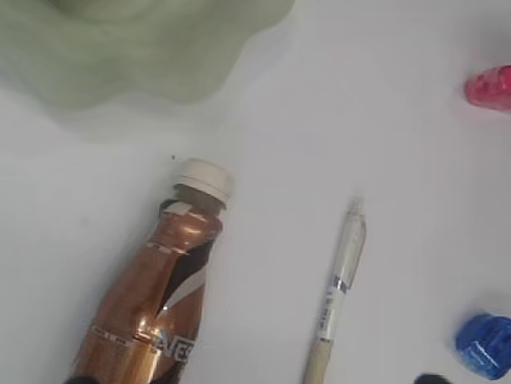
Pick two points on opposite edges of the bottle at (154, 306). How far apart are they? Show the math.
Real size: about 5.2 cm
Endpoints: (110, 288), (198, 324)
Apparent size = sqrt((198 - 110)^2 + (324 - 288)^2) = 95 px
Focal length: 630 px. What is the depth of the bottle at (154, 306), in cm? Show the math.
Distance from the camera = focal length * real size / apparent size = 630 * 5.2 / 95 = 34.5 cm
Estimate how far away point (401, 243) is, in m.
0.422
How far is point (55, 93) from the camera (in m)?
0.370
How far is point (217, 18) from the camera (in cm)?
36.8
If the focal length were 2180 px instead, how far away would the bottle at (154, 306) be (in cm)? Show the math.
Distance from the camera = focal length * real size / apparent size = 2180 * 5.2 / 95 = 119.3 cm
